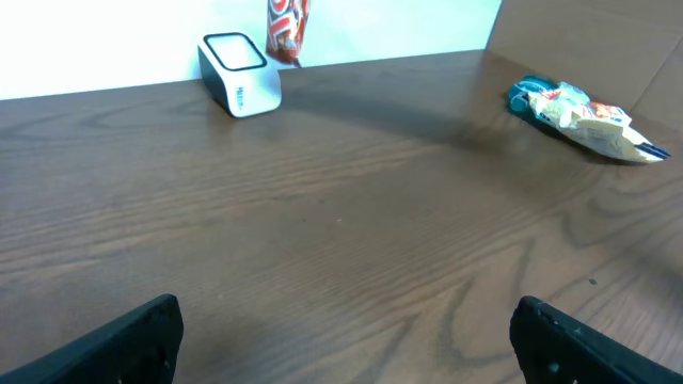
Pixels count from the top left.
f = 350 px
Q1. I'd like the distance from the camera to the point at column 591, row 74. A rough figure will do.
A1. 82 centimeters.

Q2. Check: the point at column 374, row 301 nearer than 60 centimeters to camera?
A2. Yes.

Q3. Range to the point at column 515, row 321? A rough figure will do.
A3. 9 centimeters.

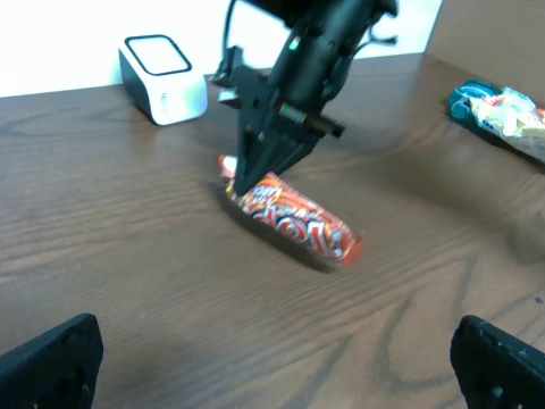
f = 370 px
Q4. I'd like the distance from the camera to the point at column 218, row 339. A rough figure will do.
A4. 29 centimeters.

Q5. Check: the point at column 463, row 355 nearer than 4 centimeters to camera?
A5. No.

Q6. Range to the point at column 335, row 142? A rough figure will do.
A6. 55 centimeters.

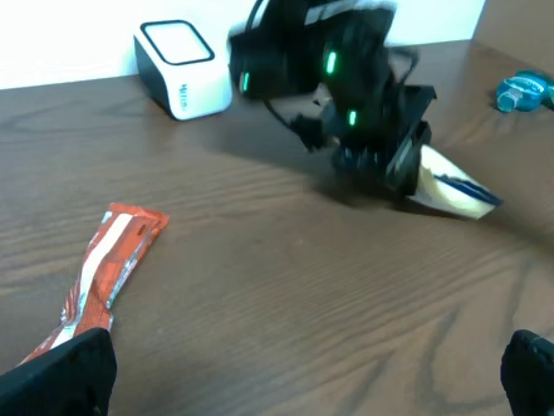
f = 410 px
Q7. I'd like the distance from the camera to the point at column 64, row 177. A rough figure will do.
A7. 42 centimeters.

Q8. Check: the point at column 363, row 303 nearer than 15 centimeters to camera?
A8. No.

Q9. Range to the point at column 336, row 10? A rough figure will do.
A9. 29 centimeters.

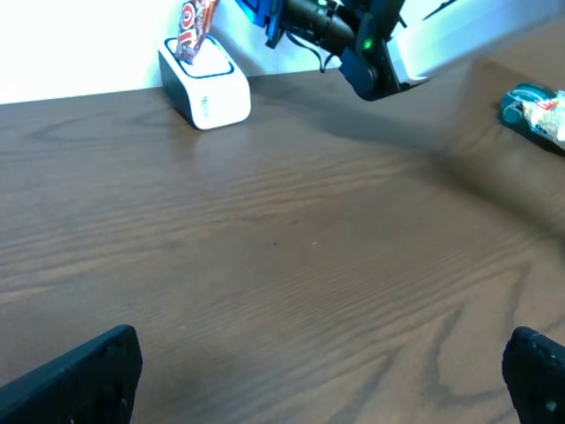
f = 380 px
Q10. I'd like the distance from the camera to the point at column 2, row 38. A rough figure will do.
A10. 50 centimeters.

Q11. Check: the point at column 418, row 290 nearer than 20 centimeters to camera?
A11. No.

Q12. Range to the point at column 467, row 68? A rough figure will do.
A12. 87 centimeters.

